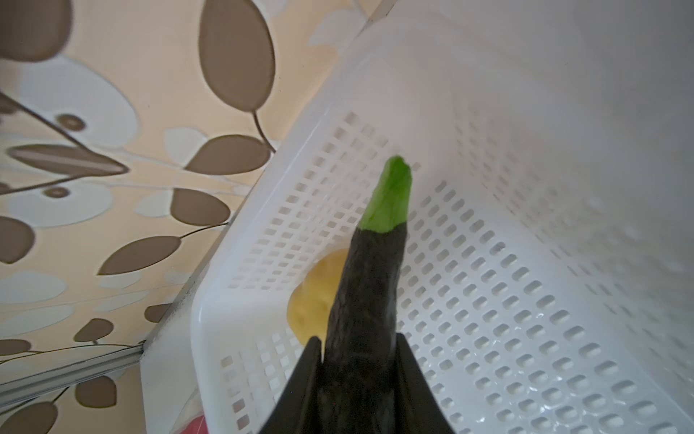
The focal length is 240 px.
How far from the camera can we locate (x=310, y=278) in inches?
7.72

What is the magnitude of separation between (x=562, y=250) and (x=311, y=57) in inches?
11.02

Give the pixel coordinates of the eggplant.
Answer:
[371,277]

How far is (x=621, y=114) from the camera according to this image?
0.137 metres

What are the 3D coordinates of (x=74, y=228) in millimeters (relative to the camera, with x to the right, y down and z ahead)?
(-339, 19, 292)

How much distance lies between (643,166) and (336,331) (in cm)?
9.0

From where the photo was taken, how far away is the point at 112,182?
0.273 metres

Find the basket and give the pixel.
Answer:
[488,263]

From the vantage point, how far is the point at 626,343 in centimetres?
12.7

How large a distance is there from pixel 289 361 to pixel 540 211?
218 mm

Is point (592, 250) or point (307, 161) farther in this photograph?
point (307, 161)

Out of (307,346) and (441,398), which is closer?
(307,346)

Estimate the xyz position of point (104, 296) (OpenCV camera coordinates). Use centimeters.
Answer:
(-42.6, 13.4, 41.0)

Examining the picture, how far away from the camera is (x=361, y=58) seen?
0.117 m

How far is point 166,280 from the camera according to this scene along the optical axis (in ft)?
1.521

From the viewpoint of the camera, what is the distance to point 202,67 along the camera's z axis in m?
0.231

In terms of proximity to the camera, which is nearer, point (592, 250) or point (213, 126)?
point (592, 250)

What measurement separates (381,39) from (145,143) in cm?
27.8

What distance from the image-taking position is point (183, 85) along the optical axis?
0.235 metres
